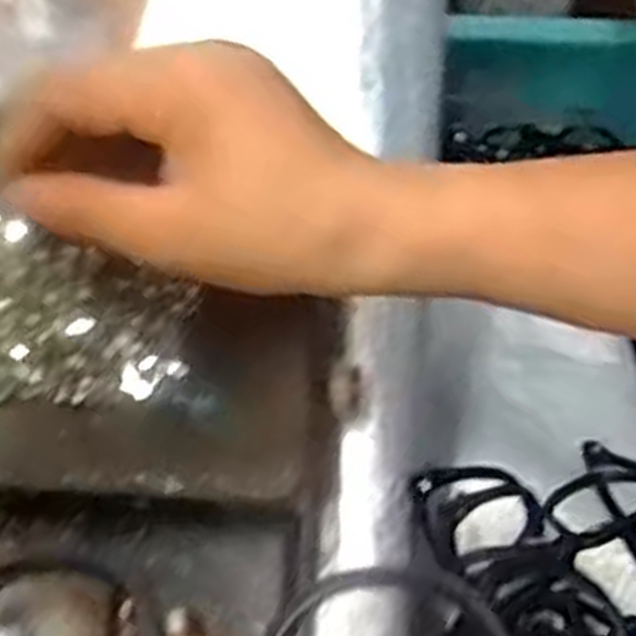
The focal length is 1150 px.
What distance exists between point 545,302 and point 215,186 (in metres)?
0.130

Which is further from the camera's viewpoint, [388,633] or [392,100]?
[392,100]

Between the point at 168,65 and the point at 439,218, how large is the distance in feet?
0.321

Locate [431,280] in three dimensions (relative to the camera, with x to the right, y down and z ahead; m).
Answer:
(0.038, -0.012, 0.380)

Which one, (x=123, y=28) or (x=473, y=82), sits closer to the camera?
(x=123, y=28)

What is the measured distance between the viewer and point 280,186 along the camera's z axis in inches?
14.13

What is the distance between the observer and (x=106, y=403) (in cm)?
42.9

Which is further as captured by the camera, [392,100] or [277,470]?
[392,100]

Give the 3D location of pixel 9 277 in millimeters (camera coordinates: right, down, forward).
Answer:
(-117, -15, 440)

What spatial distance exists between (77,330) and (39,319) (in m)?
0.015

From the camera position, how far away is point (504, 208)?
383 millimetres

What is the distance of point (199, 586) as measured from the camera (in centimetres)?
42.0

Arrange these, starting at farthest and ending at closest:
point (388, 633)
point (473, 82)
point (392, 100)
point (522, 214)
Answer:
1. point (473, 82)
2. point (392, 100)
3. point (388, 633)
4. point (522, 214)

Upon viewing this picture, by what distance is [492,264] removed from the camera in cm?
39.0

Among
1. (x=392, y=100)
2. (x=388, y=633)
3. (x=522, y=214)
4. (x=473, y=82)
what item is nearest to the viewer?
(x=522, y=214)

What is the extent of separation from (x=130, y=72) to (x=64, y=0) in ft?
0.884

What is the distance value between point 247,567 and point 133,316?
10.2 centimetres

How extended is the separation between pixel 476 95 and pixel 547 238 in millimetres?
1061

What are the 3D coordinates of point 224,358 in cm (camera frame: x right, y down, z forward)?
(-3.5, 1.5, 44.0)

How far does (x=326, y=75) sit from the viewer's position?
0.634m

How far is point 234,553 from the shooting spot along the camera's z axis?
42.3 centimetres

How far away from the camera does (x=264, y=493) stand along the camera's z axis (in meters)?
0.399

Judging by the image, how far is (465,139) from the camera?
5.016 ft
